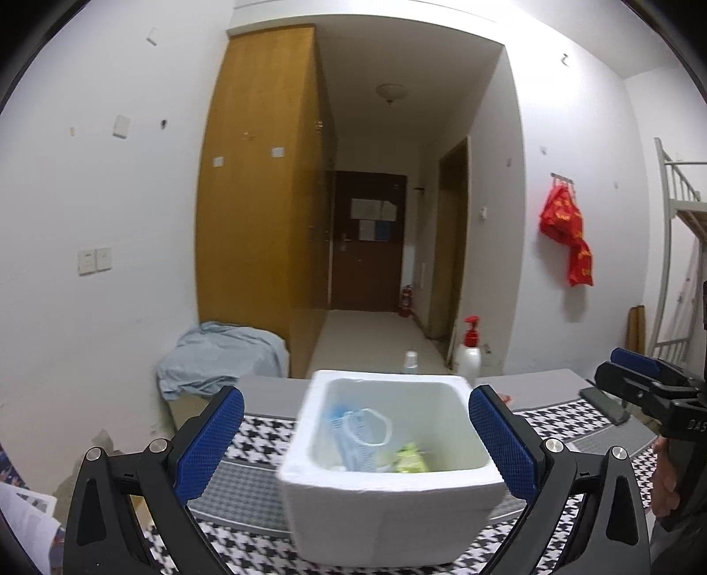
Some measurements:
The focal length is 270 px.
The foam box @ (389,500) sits 0.5 feet from the camera.
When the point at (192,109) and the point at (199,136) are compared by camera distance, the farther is the point at (199,136).
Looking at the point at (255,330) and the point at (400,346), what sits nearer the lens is the point at (255,330).
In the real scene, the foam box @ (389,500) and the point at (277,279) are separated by 4.5 feet, point to point.
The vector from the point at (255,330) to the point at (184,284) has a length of 1.6 feet.
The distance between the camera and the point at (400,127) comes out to 9.6 feet.
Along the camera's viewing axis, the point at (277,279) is 4.7 feet out.
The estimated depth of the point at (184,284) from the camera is 4.2 feet.
